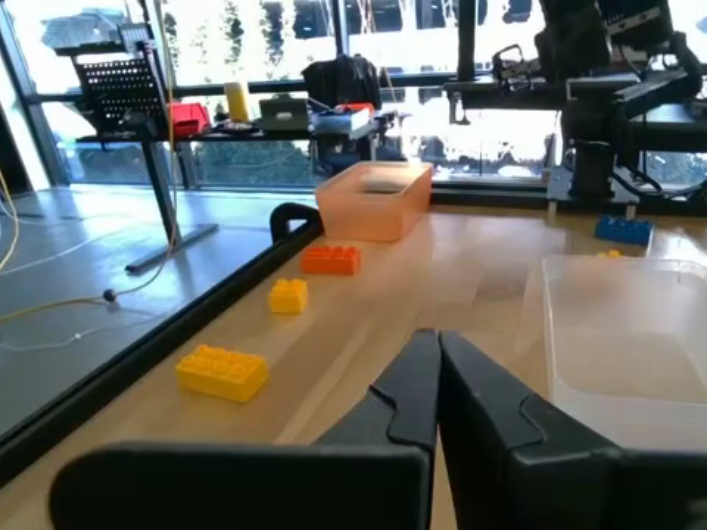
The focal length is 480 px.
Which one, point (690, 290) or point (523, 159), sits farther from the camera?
point (523, 159)

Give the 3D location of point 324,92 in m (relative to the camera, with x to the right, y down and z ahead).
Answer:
(-0.135, -0.844, 2.355)

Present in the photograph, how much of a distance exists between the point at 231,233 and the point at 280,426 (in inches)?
121.50

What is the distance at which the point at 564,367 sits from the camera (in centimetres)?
35.7

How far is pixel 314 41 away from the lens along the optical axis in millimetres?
2719

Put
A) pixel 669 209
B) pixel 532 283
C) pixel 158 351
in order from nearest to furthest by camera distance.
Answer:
pixel 158 351 → pixel 532 283 → pixel 669 209

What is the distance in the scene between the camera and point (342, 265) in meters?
0.564

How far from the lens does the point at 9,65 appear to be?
3.430 metres

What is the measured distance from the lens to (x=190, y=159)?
3.468m

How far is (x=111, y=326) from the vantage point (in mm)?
2286

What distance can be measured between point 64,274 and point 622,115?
10.029 ft

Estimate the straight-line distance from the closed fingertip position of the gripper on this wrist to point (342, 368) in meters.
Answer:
0.290

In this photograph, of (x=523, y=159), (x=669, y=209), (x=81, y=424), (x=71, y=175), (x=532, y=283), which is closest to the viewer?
(x=81, y=424)

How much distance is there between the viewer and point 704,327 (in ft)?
1.136

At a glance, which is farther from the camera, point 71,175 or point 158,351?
point 71,175

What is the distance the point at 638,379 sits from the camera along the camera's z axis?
33.4cm

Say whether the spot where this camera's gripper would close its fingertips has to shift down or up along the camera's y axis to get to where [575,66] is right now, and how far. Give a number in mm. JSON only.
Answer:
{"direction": "up", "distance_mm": 236}

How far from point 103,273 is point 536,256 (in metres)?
2.795

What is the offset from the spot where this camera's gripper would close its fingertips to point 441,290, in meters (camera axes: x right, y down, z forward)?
(0.074, 0.007, 0.392)

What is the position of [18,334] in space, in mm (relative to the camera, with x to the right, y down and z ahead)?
(-1525, 321, 2293)

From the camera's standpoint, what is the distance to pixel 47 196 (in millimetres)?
3873

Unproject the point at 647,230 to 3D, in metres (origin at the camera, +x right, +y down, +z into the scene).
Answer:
(0.367, -0.043, 0.566)

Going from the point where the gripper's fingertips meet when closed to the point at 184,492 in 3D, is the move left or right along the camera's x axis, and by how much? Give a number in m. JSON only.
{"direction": "left", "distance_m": 0.032}

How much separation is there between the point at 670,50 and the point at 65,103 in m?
3.981

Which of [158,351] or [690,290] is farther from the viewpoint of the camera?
[158,351]

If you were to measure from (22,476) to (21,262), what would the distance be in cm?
326.2

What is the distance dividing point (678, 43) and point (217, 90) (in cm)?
289.0
